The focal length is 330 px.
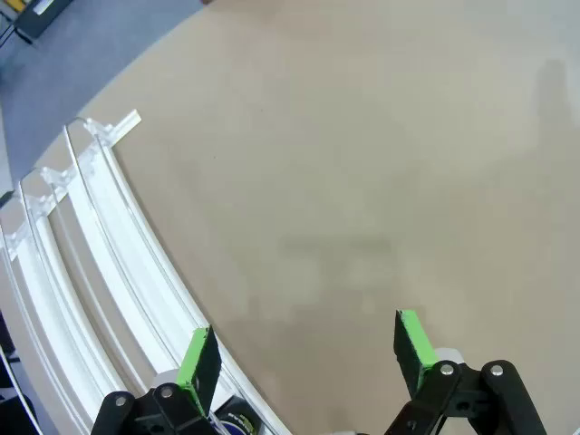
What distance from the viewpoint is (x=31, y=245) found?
285mm

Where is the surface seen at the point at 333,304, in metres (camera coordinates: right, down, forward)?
(0.028, 0.052, 0.240)

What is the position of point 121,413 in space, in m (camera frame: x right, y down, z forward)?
(-0.052, 0.054, 0.078)

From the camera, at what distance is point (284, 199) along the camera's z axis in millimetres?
254

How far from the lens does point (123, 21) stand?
1260 mm

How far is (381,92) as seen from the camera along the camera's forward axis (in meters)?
0.253

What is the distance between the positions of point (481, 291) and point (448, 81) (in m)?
0.182

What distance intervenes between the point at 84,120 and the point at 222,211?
201mm

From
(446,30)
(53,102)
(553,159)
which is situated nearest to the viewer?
(553,159)

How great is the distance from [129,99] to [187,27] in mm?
99

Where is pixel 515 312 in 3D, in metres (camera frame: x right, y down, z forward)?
(0.177, 0.063, 0.219)

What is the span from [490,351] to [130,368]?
0.308 meters

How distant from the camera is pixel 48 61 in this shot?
1.311m

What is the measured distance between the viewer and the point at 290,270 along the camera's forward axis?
247mm

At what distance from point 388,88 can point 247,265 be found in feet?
0.620

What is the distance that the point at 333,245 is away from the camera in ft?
0.804

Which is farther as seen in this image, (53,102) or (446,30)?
(53,102)

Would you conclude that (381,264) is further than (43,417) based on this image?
No

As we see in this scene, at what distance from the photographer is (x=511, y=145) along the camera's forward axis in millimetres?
233

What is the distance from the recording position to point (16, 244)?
29.0 cm

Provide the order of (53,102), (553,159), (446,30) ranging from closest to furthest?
(553,159) < (446,30) < (53,102)

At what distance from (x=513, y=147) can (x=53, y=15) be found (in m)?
2.140
